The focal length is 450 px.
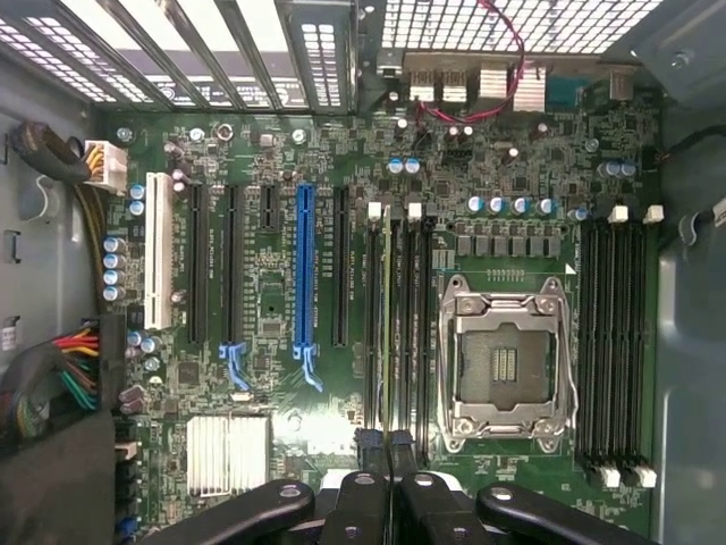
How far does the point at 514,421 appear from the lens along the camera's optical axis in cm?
25.6

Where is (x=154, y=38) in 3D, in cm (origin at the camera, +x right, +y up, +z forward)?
(-8.3, 9.6, 17.7)

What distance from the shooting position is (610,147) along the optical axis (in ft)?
0.856

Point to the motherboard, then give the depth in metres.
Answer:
(271, 295), 0.258 metres

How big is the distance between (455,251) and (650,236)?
0.116 metres

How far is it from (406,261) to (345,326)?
51 mm

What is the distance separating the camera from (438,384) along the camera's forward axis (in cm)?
25.9

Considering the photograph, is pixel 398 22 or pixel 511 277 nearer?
pixel 398 22

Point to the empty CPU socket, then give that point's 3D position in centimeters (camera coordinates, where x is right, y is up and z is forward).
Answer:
[505,363], at (8.3, -5.0, 25.8)

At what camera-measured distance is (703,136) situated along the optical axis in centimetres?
22.7

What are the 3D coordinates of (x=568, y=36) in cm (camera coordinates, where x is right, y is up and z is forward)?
(9.7, 11.3, 20.7)

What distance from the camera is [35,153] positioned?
192 millimetres

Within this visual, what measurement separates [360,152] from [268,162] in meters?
0.053

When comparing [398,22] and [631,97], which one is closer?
[398,22]

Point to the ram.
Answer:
[386,330]

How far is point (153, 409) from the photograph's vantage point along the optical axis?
10.15 inches

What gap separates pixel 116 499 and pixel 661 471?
1.032 feet

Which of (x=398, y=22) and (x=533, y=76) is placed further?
(x=533, y=76)

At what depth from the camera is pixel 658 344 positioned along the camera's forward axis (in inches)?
10.36

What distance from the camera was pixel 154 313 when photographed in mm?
245
